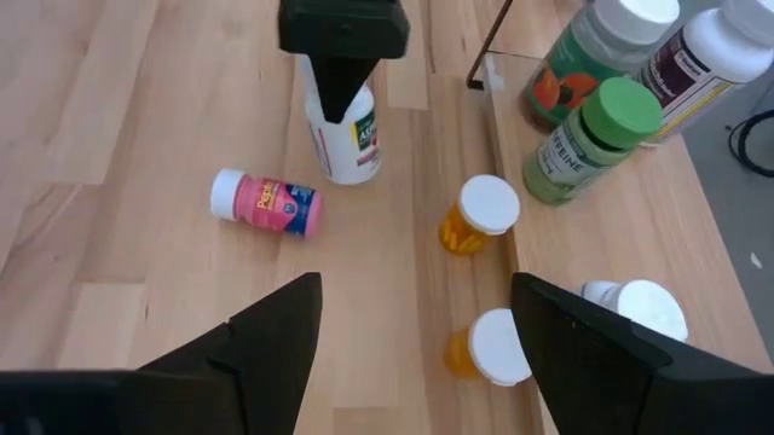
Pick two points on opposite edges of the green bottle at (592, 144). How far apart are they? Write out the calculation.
Actual span ≈ 4.4 cm
Edges: (567, 118), (613, 166)
Span in the image = sqrt((613 - 567)^2 + (166 - 118)^2) = 66 px
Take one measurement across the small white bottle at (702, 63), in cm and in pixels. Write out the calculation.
Actual span ≈ 5.9 cm
Edges: (679, 30), (724, 94)
Span in the image = sqrt((724 - 679)^2 + (94 - 30)^2) = 78 px
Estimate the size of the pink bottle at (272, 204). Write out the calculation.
Actual span ≈ 7.8 cm
Edges: (212, 190), (319, 215)
Span in the image = sqrt((319 - 212)^2 + (215 - 190)^2) = 110 px
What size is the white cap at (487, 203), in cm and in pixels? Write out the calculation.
Actual span ≈ 4.4 cm
Edges: (461, 190), (516, 217)
Span in the image = sqrt((516 - 461)^2 + (217 - 190)^2) = 61 px
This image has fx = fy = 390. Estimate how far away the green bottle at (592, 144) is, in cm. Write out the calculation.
Depth = focal length * actual span / span in the image = 390 * 4.4 / 66 = 26.0 cm
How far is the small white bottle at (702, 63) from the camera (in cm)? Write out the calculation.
Depth = focal length * actual span / span in the image = 390 * 5.9 / 78 = 29.5 cm
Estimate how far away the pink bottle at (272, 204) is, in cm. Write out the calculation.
Depth = focal length * actual span / span in the image = 390 * 7.8 / 110 = 27.7 cm
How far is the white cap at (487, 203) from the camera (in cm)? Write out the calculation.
Depth = focal length * actual span / span in the image = 390 * 4.4 / 61 = 28.1 cm
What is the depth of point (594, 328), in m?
0.072
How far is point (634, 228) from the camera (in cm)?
32.3
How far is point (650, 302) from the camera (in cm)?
20.2
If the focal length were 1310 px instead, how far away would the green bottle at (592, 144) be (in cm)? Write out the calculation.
Depth = focal length * actual span / span in the image = 1310 * 4.4 / 66 = 87.3 cm
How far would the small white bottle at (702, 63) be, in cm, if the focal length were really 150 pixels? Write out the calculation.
Depth = focal length * actual span / span in the image = 150 * 5.9 / 78 = 11.3 cm
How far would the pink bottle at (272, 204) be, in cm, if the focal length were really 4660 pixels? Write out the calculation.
Depth = focal length * actual span / span in the image = 4660 * 7.8 / 110 = 330.4 cm
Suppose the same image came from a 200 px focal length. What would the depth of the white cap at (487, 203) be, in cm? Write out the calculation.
Depth = focal length * actual span / span in the image = 200 * 4.4 / 61 = 14.4 cm
